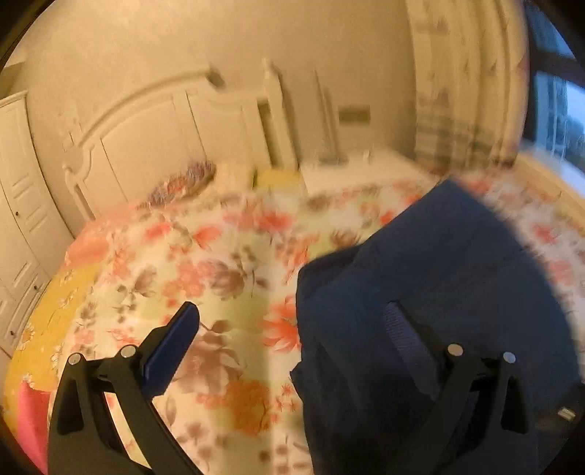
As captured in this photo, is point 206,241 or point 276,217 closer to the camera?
point 206,241

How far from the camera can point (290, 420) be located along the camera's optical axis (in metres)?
0.160

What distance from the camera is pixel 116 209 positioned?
1.128 metres

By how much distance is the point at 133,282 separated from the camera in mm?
272

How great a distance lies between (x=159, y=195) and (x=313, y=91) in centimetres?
86.2

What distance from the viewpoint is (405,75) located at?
86.1cm

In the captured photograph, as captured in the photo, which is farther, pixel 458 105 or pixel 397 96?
pixel 397 96

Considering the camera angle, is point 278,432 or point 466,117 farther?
point 466,117

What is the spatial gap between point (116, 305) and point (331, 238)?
348 mm

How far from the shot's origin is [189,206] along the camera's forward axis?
1.383ft

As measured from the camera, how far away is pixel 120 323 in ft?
0.712

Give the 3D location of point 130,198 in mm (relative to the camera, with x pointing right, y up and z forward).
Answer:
(-1009, 266, 1134)

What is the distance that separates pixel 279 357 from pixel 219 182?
815 millimetres

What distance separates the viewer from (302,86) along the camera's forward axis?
0.920m

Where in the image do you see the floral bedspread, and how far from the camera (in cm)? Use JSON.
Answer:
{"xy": [205, 277], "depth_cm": 27.6}

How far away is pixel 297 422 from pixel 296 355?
7.5 centimetres

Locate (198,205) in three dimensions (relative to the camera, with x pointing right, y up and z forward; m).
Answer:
(-0.186, 0.070, 0.422)

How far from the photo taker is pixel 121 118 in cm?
83.8
